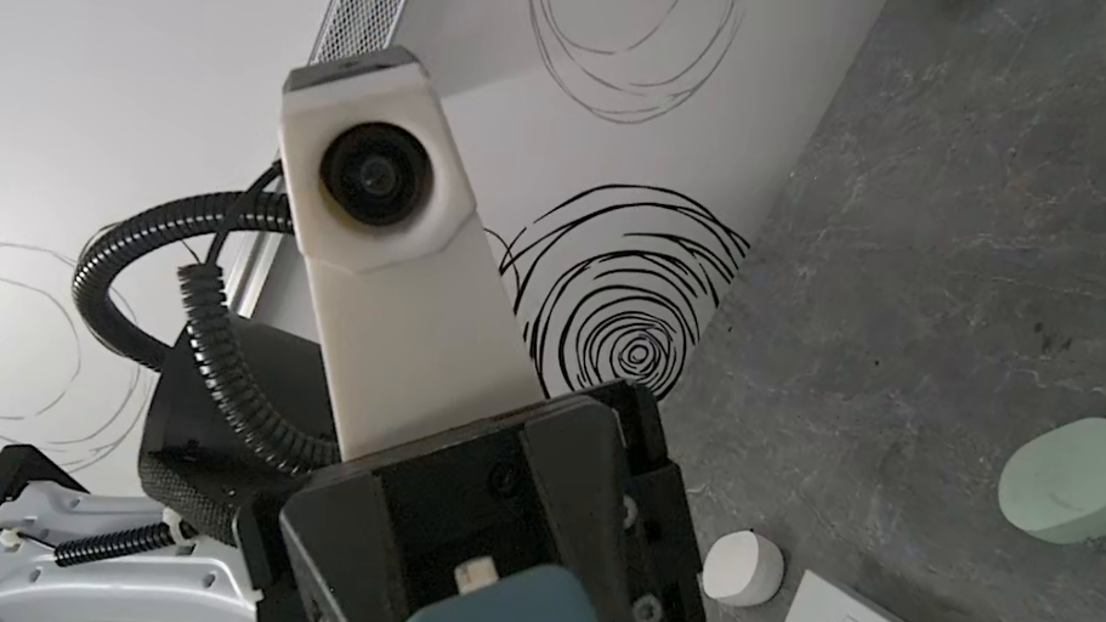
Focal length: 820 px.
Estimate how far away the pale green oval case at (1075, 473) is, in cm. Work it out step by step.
Actual size ≈ 5.3 cm
Edges: (1057, 428), (1101, 537)
Size in the image = sqrt((1101 - 1057)^2 + (537 - 428)^2) = 118 px
Distance from the camera = focal length * actual size / size in the image = 820 * 5.3 / 118 = 36.8 cm
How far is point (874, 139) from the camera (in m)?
0.711
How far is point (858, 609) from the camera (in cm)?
41.8
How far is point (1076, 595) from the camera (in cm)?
33.8
